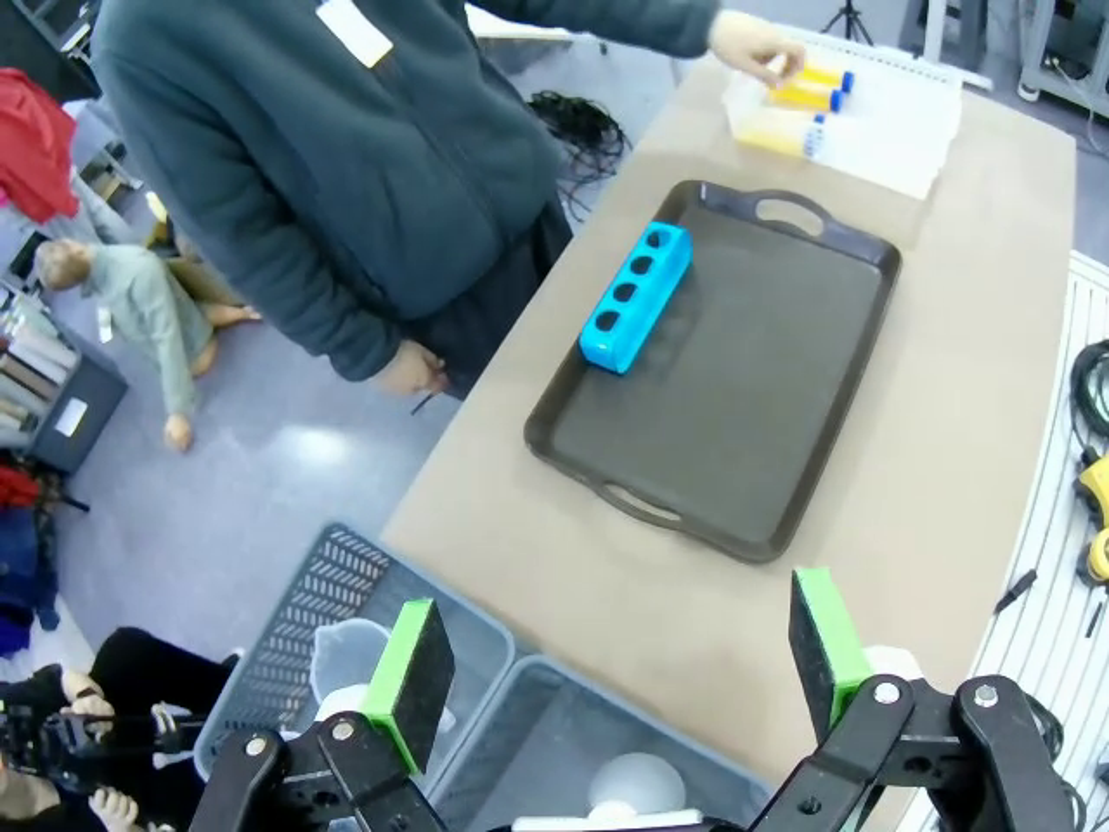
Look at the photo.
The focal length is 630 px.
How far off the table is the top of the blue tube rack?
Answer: 6.1 centimetres
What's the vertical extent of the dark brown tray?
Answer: 1.7 centimetres
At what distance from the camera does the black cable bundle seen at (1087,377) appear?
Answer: 61.9 centimetres
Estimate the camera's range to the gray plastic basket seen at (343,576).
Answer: 59.1 centimetres
